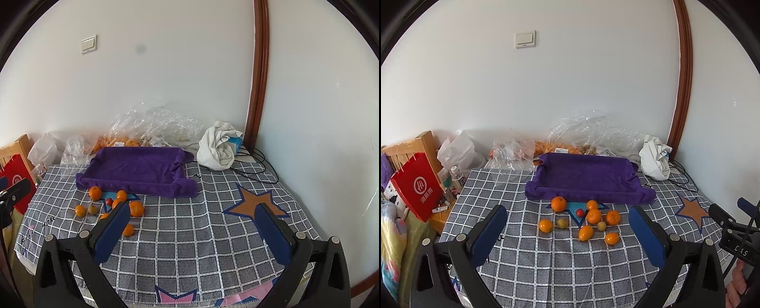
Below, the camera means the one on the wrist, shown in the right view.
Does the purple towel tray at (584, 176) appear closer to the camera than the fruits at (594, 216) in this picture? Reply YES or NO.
NO
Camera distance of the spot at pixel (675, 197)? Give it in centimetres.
41.9 centimetres
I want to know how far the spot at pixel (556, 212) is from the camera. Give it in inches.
15.2 inches
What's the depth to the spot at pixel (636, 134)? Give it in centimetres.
57.2 centimetres
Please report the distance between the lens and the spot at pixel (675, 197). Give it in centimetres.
41.5 centimetres
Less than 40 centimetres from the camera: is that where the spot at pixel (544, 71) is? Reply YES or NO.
NO
